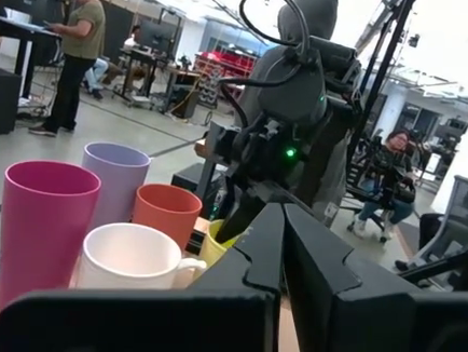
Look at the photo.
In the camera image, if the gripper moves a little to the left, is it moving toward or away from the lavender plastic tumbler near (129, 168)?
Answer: toward
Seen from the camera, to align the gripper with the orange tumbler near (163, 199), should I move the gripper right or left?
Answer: left
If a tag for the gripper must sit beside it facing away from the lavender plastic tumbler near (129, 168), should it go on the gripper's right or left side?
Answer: right
